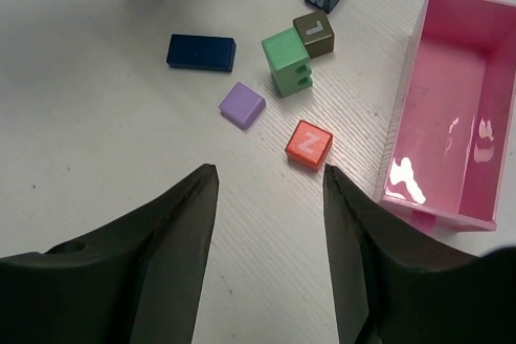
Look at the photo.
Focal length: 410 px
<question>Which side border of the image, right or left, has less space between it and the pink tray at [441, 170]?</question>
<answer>Right</answer>
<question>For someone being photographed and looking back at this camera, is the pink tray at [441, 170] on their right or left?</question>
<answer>Left</answer>
